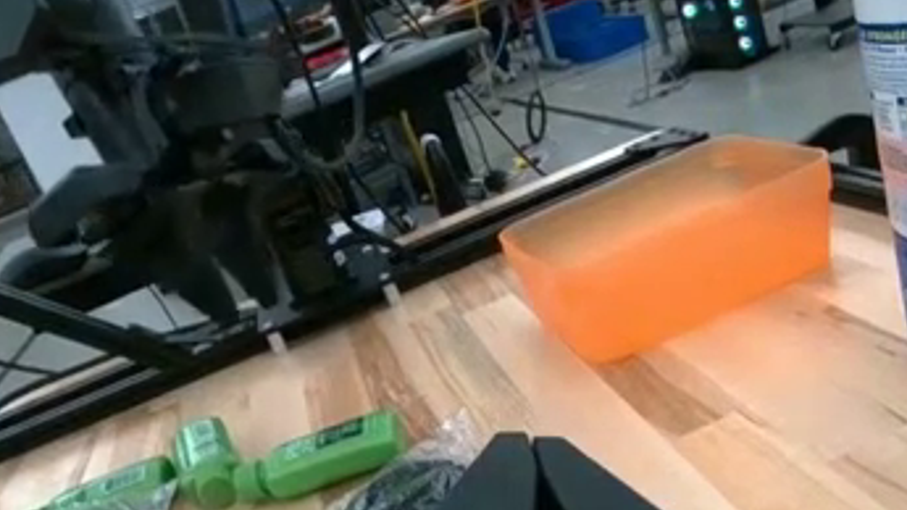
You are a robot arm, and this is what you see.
Judging by the photo, is the orange bin at pixel column 697, row 232 left of the gripper fingertips or right of them? Answer in JSON.
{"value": "right"}
Does moving the gripper forward 50 centimetres result in the fingertips passing the orange bin at pixel column 697, row 232? Answer in JSON.
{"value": true}
